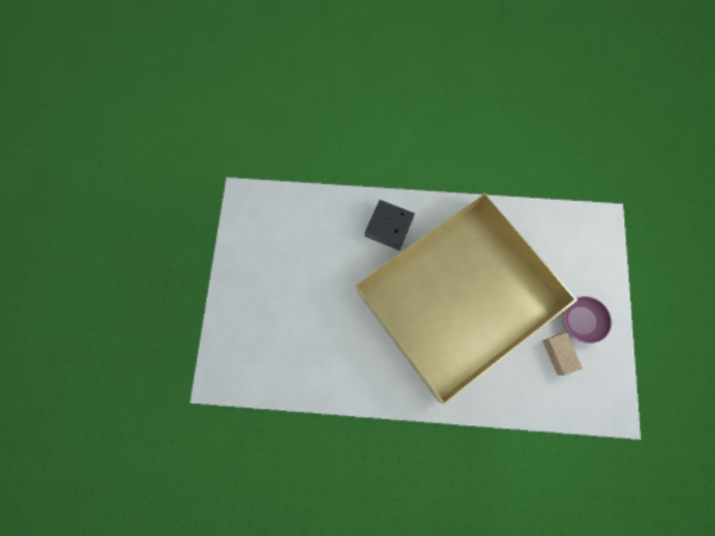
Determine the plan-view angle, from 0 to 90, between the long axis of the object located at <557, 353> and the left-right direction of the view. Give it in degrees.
72
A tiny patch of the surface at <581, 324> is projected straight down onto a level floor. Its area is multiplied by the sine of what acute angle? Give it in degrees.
89
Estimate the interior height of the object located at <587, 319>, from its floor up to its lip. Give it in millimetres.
23
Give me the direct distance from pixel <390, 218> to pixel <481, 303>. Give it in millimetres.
274
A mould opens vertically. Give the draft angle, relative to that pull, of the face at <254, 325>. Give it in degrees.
90
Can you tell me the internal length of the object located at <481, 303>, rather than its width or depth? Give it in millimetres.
343
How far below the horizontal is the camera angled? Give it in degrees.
76
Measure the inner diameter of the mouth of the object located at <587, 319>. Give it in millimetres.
97
